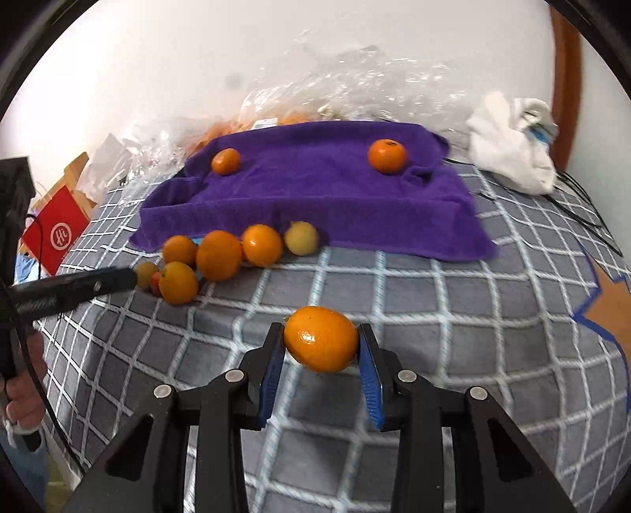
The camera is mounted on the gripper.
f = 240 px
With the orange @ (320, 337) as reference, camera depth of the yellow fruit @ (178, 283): farther.
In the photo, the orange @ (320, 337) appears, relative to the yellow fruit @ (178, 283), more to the right.
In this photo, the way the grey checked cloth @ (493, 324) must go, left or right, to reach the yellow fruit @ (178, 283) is left.
